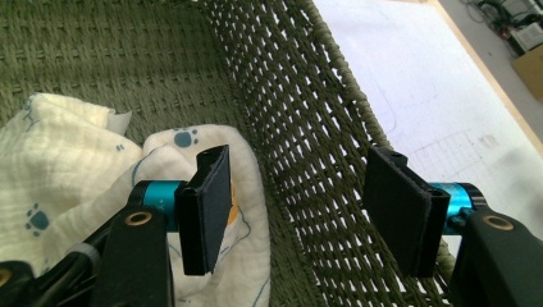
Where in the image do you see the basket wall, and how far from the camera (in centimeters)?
[301, 147], 19.1 centimeters

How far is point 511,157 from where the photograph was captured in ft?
1.486

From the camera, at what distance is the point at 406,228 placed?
7.6 cm

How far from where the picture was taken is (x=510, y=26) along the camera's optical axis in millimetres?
2674

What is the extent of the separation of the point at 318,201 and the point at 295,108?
0.065 meters

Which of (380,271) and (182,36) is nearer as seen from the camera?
(380,271)

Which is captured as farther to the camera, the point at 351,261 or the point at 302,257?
the point at 302,257

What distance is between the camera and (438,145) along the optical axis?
376mm

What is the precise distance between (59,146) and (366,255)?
0.185 metres

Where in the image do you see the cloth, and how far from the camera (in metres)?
(77, 159), 0.155 metres

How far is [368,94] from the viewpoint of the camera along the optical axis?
35.3 cm

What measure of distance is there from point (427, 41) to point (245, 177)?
1.554 ft

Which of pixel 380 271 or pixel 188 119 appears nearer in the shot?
pixel 380 271

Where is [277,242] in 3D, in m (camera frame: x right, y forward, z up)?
(0.004, 0.211, -0.067)

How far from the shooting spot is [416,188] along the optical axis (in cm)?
7.3

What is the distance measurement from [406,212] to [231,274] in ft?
0.450

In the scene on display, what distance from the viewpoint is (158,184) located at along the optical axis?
0.262 feet

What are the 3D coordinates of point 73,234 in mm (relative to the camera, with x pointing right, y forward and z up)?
(-92, 128, -38)

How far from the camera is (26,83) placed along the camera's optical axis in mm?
183
